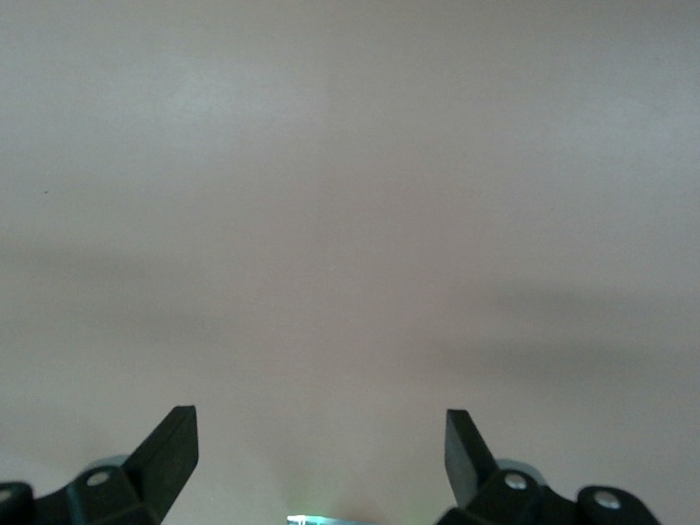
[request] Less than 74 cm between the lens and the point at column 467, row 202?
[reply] yes
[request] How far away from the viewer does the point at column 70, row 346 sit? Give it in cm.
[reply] The point at column 70, row 346 sits about 62.2 cm away.
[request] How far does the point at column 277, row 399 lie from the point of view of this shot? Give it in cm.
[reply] Roughly 61.0 cm.
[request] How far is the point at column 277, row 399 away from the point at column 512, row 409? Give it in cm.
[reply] Just about 33.0 cm.
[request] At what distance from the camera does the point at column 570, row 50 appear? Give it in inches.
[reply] Looks like 19.1 in.
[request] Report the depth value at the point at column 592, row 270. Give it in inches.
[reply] Maybe 21.0 in.
